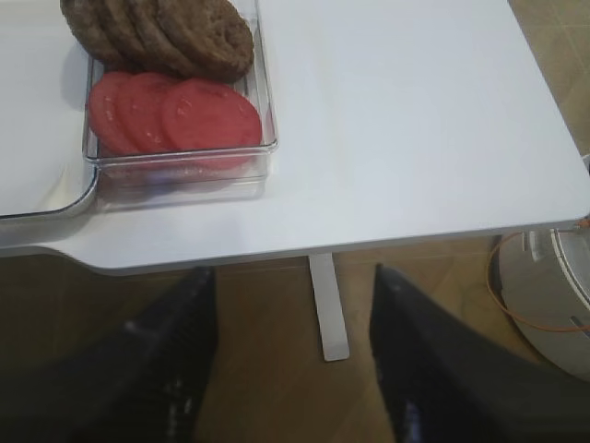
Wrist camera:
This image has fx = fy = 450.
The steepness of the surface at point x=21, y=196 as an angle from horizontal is 1°.
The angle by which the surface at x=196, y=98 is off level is 30°.
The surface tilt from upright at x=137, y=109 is 59°.
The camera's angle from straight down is 24°.
